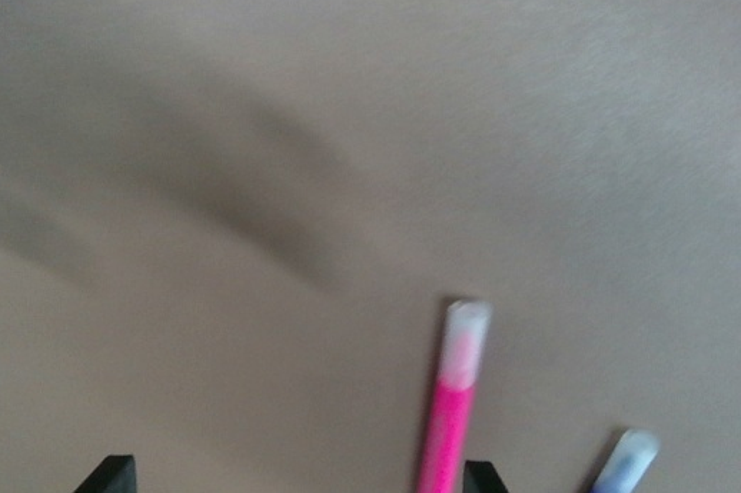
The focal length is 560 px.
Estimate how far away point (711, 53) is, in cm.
17.2
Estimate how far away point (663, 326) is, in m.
0.228
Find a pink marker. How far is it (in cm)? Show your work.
Position in the image: (468, 317)
Opposite edges: (431, 411), (468, 418)
Apparent size = √((468 − 431)² + (418 − 411)²) = 38 px
Real size ≈ 1.6 cm
Depth = focal length × real size / apparent size = 560 × 1.6 / 38 = 23.6 cm
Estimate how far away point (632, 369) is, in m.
0.240
